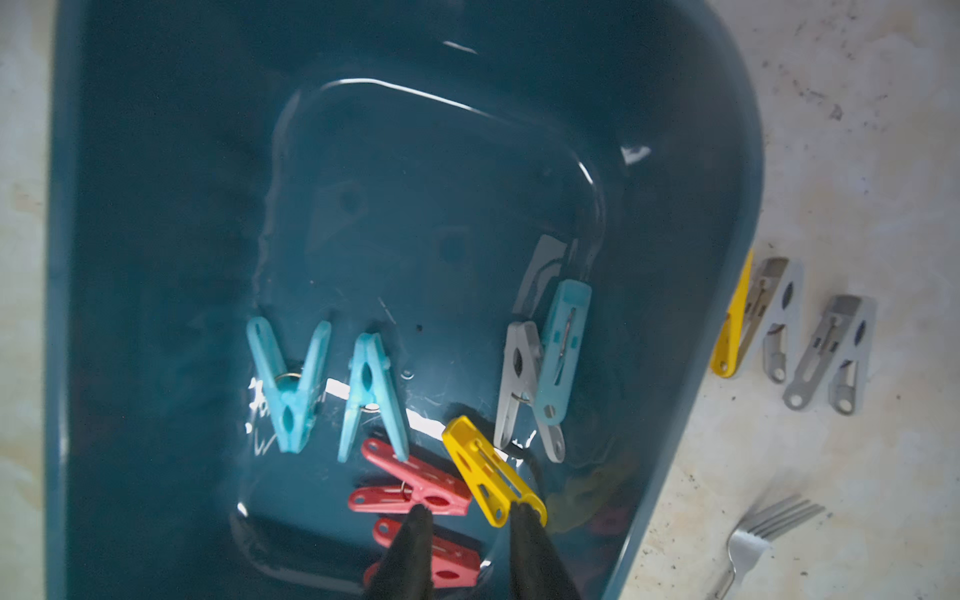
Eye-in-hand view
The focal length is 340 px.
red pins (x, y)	(415,487)
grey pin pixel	(519,373)
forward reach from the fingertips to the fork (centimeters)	5
